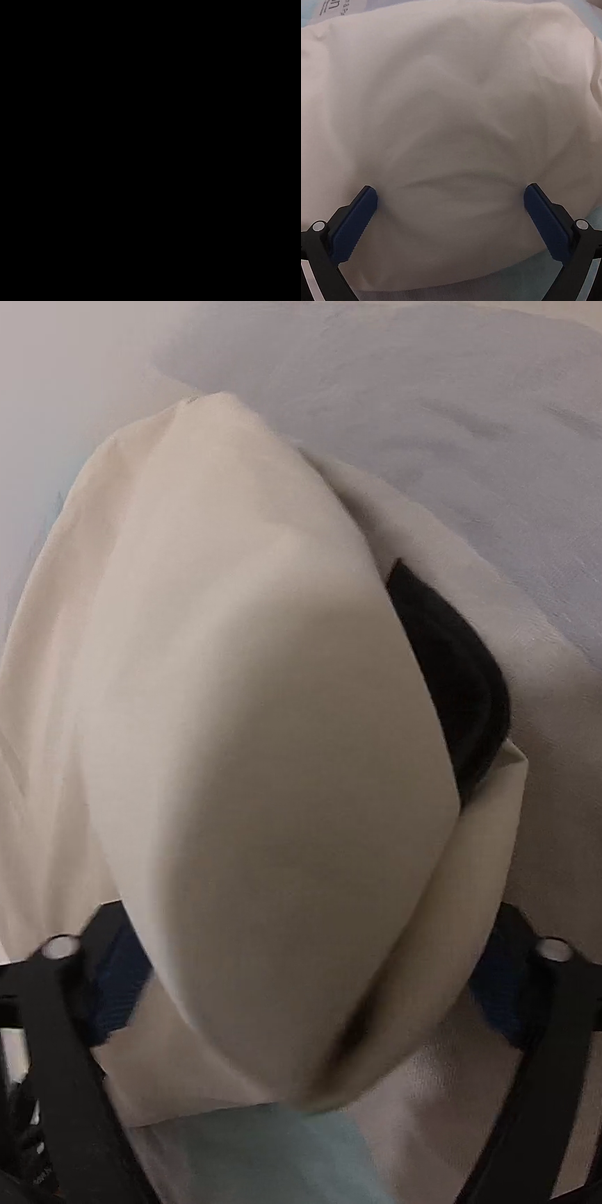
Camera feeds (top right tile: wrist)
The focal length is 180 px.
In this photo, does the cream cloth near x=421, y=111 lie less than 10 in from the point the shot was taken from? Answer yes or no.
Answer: Yes
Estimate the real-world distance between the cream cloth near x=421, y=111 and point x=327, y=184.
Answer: 4.0 in
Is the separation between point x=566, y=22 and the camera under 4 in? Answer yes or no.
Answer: No
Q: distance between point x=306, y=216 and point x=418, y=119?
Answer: 5.5 in
